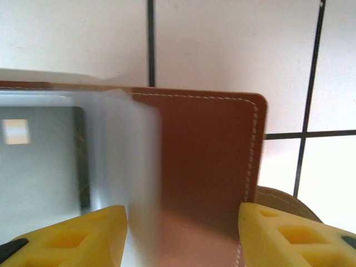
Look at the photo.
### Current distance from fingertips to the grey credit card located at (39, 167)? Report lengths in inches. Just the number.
3.1

